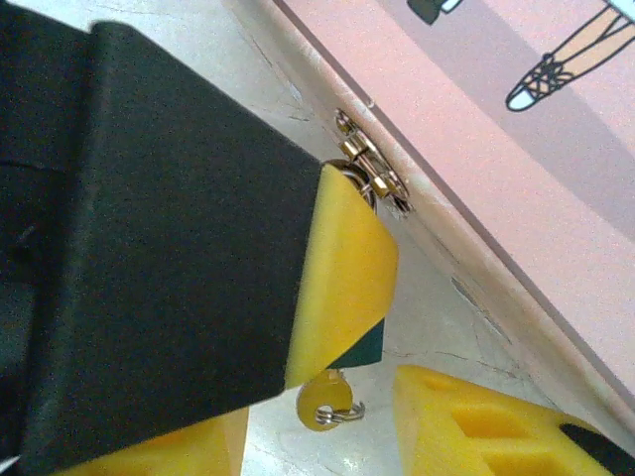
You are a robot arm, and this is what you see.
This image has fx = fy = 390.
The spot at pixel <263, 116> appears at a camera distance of 16.6 cm.
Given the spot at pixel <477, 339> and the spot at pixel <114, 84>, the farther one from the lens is the spot at pixel <477, 339>.
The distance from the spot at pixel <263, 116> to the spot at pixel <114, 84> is 12.5 cm.
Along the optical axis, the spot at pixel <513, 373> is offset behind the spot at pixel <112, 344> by 8.7 cm.
